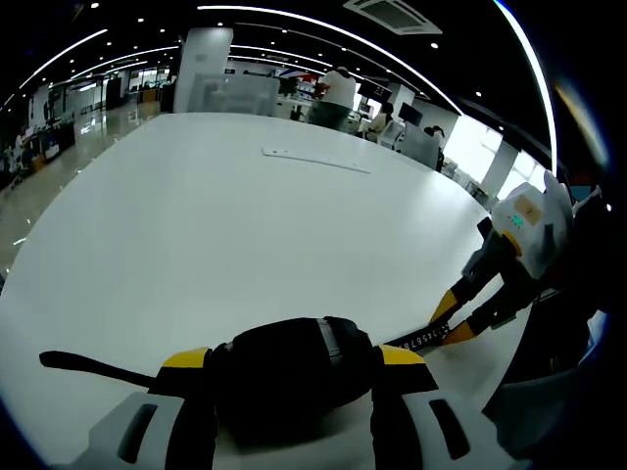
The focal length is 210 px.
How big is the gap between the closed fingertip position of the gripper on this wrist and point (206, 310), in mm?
93

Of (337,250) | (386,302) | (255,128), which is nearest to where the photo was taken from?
(386,302)

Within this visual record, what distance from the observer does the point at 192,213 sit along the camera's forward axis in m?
0.236

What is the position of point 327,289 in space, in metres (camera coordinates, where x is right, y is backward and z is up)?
(0.027, -0.209, -0.041)

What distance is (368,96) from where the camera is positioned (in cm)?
317.3

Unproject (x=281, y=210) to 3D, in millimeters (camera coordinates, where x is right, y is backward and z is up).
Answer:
(-28, -291, 56)

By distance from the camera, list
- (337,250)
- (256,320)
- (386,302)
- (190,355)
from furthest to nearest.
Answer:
(337,250) > (386,302) > (256,320) > (190,355)

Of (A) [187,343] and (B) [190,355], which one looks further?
(A) [187,343]

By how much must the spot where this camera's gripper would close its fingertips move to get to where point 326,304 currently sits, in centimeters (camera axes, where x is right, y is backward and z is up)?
(2.1, -8.0, 0.5)

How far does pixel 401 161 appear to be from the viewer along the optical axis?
97.7cm

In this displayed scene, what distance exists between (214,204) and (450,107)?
22.633 feet

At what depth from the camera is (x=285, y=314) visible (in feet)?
0.577

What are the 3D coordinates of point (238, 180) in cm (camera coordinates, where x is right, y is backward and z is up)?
(-10.5, -32.5, 11.5)

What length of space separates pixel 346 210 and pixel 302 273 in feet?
0.576

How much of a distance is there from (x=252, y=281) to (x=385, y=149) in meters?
1.270

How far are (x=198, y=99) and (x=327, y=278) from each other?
111.0 cm

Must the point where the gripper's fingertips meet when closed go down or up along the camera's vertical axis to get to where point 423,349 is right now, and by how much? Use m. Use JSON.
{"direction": "down", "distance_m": 0.050}

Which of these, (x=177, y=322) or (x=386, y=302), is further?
(x=386, y=302)

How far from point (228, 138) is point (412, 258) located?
0.534 meters

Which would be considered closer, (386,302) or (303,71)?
(386,302)

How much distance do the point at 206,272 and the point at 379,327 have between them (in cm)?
17.9

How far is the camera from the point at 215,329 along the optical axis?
0.147 meters

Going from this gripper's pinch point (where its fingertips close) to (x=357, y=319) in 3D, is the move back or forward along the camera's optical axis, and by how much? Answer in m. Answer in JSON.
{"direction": "forward", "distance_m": 0.074}

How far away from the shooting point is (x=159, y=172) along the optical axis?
28.9 cm

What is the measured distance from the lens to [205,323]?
0.148m

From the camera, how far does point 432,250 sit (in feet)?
1.109

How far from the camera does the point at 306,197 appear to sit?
1.106 ft
